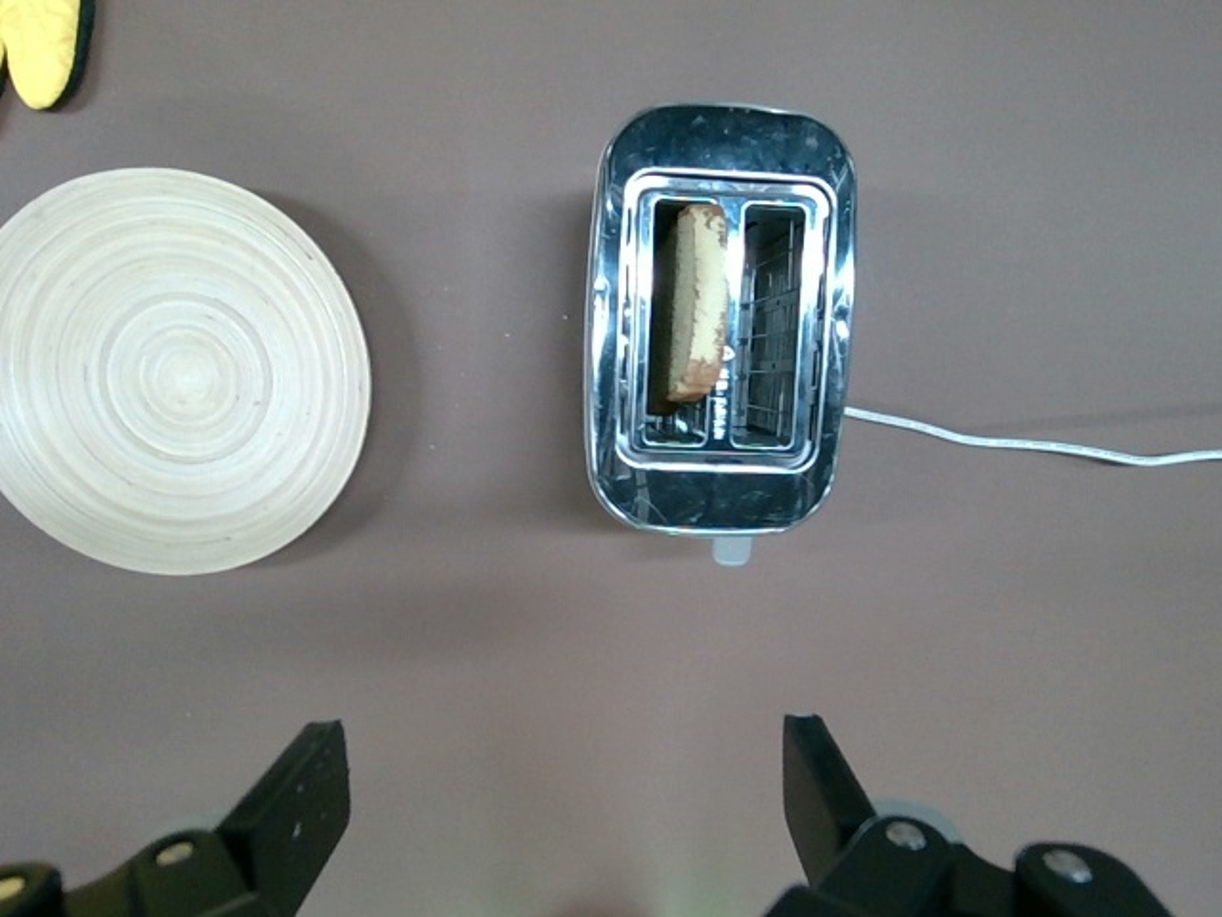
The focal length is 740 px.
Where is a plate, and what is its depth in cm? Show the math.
Pixel: (184, 358)
Endpoints: (185, 172), (185, 574)
Size in pixels = 574 - 172 = 402 px
Physical size ≈ 30.0 cm
Depth = focal length * physical size / size in pixels = 740 * 30.0 / 402 = 55.2 cm
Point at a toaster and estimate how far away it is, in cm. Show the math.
Pixel: (718, 297)
Endpoints: (709, 535), (728, 105)
Size in pixels = sqrt((728 - 709)^2 + (535 - 105)^2) = 430 px
Physical size ≈ 24.4 cm
Depth = focal length * physical size / size in pixels = 740 * 24.4 / 430 = 42.0 cm
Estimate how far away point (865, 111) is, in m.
0.59
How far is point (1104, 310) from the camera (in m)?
0.62
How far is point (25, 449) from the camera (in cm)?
56.0
